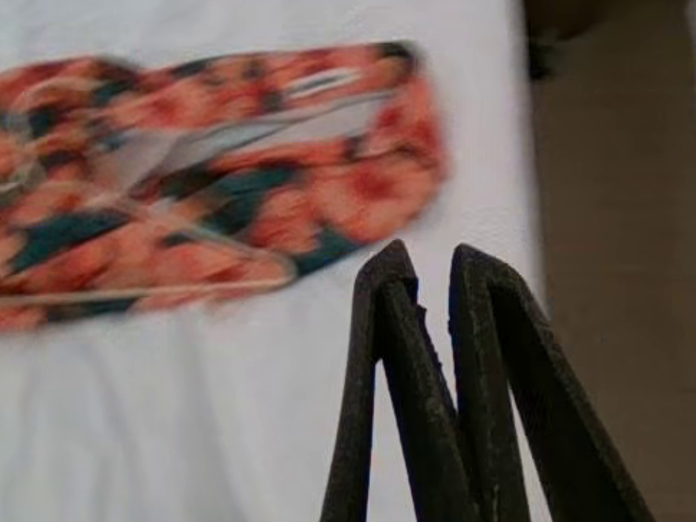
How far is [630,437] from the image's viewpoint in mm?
1211

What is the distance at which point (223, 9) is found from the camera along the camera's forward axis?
36.08 inches

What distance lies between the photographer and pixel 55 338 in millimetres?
681

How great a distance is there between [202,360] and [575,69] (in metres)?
1.153

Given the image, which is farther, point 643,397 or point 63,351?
point 643,397

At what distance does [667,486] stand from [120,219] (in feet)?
2.674

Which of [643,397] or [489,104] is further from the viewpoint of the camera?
[643,397]

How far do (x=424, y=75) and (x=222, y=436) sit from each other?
1.131ft

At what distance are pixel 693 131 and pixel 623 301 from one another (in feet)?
1.261

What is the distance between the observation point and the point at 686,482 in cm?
117.9

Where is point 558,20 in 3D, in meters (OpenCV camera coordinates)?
(0.360, -0.409, 1.603)

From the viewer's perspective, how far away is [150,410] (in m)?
0.645

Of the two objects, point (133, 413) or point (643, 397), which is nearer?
point (133, 413)

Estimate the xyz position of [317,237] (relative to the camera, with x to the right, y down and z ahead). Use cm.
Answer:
(-2.4, -1.7, 71.5)

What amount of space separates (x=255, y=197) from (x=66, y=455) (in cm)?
23.6

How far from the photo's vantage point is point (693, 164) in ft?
4.918

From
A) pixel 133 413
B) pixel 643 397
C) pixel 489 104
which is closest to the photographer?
pixel 133 413

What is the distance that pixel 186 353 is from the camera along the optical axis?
670 millimetres

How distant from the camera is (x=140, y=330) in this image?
0.681 m

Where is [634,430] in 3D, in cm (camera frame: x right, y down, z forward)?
(38.2, 22.7, 121.8)

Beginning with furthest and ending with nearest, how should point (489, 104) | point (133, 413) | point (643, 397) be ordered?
1. point (643, 397)
2. point (489, 104)
3. point (133, 413)

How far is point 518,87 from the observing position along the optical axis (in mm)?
865

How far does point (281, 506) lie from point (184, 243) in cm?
21.6
